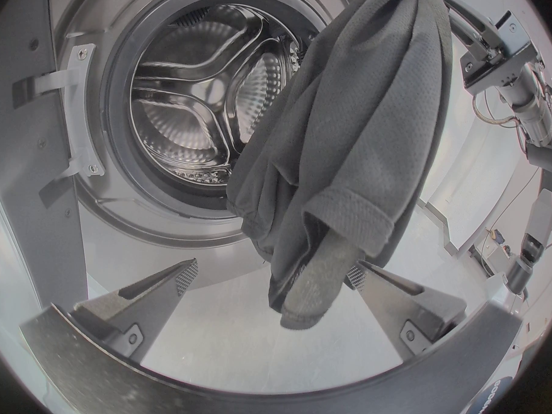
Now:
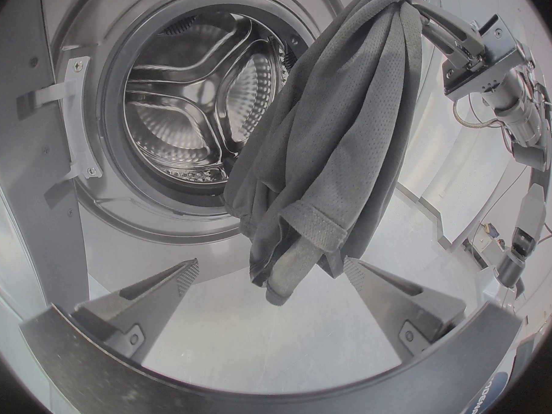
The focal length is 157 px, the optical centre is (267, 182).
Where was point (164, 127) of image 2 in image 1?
[171, 126]
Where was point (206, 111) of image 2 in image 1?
[215, 110]
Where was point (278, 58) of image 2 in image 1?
[288, 58]
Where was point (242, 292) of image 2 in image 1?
[248, 298]
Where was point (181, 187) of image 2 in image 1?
[188, 188]
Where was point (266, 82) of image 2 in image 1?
[276, 83]
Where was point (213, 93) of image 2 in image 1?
[223, 92]
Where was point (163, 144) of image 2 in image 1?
[170, 144]
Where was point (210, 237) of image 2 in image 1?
[216, 241]
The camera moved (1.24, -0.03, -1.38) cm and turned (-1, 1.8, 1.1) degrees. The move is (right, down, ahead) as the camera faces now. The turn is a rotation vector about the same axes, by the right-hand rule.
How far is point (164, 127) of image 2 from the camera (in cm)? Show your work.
In image 1: (171, 126)
Lens distortion: too large to triangulate
Depth ≈ 38.6 cm
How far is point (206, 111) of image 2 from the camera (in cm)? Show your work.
In image 1: (215, 110)
Lens distortion: too large to triangulate
Depth ≈ 41.3 cm
